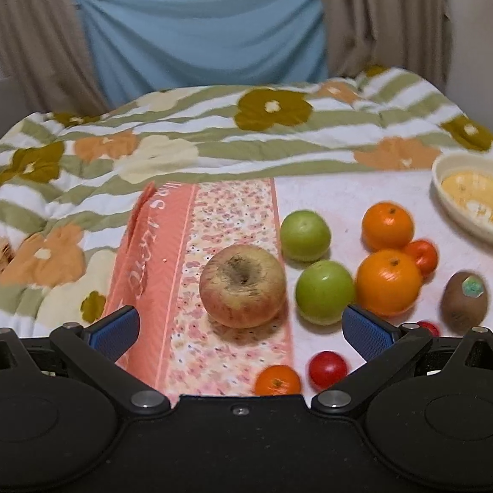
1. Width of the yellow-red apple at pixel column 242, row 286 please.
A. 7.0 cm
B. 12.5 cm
A. 7.0 cm
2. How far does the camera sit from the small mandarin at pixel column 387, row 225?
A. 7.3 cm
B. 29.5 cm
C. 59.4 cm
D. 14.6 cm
B. 29.5 cm
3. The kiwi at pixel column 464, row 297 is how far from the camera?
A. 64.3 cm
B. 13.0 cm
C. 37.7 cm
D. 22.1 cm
D. 22.1 cm
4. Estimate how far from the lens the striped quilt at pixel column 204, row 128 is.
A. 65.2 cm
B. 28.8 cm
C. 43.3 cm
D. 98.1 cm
D. 98.1 cm
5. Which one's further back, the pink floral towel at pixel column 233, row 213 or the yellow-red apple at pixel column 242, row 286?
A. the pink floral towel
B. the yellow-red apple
A. the pink floral towel
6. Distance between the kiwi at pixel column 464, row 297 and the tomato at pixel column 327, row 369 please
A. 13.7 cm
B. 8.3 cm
A. 13.7 cm
